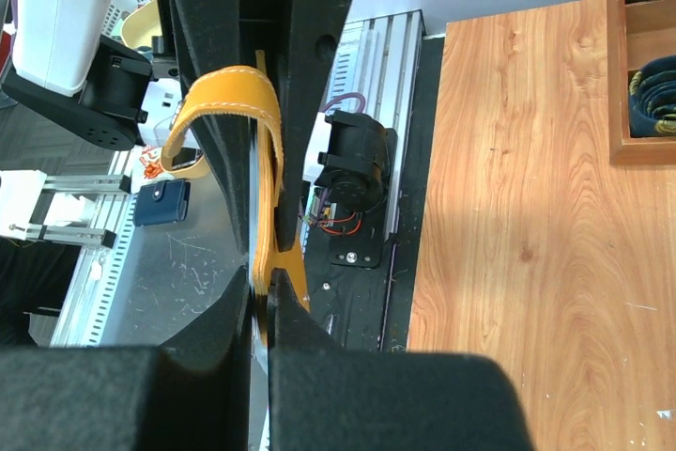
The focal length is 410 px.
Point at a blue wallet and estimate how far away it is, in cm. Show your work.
Location: (161, 201)
Edge pixels: (160, 182), (163, 223)
Size in the image = √((163 − 160)² + (223 − 182)²) = 41 px
Physical size ≈ 7.4 cm
Depth = focal length × physical size ÷ size in the image = 410 × 7.4 ÷ 41 = 74.0 cm
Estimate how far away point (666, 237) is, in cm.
39.5
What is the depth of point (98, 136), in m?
0.40
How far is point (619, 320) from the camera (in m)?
0.39
